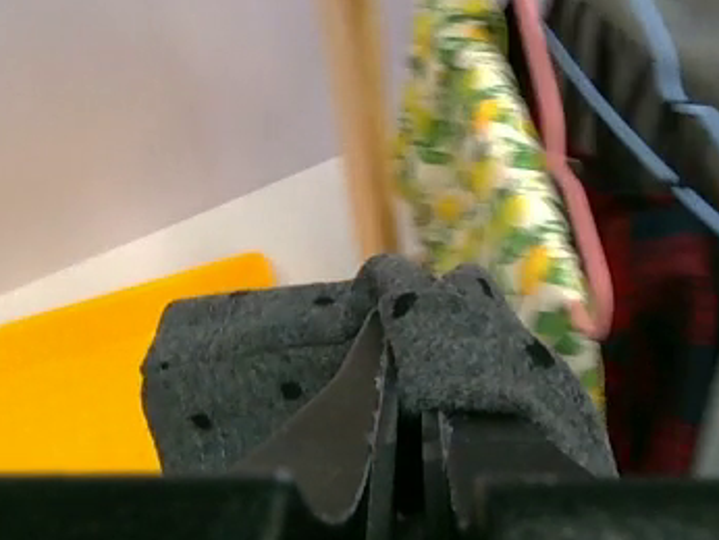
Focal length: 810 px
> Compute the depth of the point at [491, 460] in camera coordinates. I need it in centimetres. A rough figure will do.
approx. 8 cm
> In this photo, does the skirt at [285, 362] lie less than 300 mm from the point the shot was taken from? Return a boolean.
true
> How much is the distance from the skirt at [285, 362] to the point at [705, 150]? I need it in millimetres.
approx. 328 mm
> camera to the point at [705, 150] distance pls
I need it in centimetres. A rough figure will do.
approx. 41 cm
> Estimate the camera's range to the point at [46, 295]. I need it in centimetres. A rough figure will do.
approx. 89 cm
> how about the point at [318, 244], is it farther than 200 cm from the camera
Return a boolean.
false
